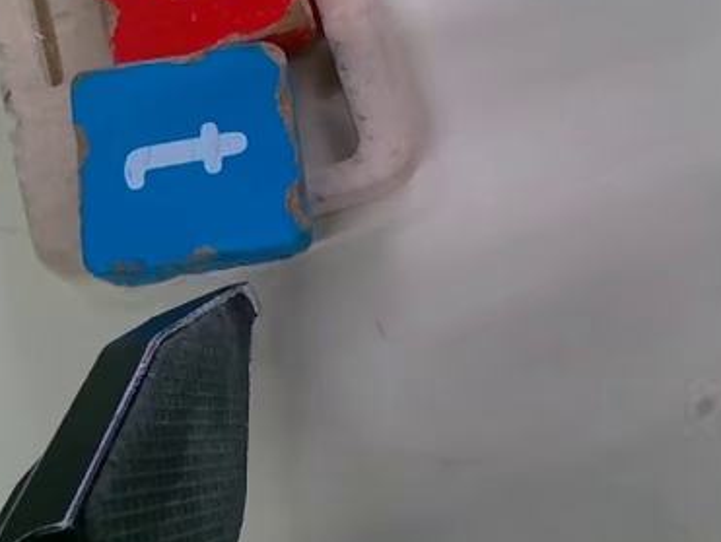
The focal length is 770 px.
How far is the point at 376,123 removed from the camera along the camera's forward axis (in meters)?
0.117

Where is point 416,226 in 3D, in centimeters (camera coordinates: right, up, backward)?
(0.9, 0.7, -12.1)

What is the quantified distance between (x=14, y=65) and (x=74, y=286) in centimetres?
3.6

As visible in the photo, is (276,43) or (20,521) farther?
(276,43)

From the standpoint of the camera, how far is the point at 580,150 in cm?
12.1

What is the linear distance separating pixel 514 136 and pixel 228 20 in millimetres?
48

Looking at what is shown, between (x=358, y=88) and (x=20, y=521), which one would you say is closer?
(x=20, y=521)

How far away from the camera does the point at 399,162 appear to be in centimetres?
11.5

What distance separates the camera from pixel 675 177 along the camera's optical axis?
11.9 cm

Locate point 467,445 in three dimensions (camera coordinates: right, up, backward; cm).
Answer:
(1.6, -2.6, -11.4)

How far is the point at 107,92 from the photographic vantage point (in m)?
0.111

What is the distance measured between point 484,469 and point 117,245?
0.061 m

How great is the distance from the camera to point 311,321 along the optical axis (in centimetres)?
12.0

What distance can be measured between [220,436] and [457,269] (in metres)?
0.046

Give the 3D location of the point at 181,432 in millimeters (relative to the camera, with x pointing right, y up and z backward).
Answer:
(-18, -17, -82)

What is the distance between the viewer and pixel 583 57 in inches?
4.90

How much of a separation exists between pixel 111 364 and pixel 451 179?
63 mm

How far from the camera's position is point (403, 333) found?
0.119m

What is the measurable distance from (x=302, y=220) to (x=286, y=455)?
3.6 cm

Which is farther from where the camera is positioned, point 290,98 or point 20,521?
point 290,98

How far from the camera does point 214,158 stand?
10.6 centimetres
